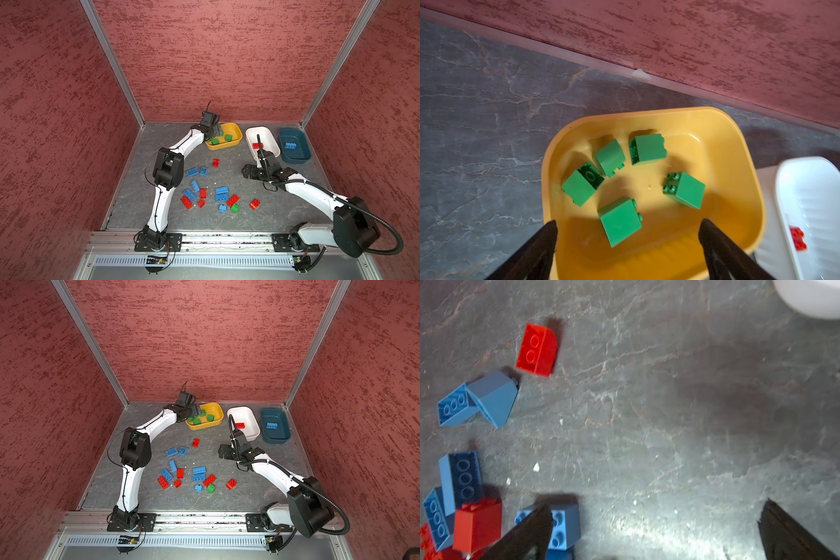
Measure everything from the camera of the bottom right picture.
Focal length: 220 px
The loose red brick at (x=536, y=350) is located 214mm from the end effector's fingertips.
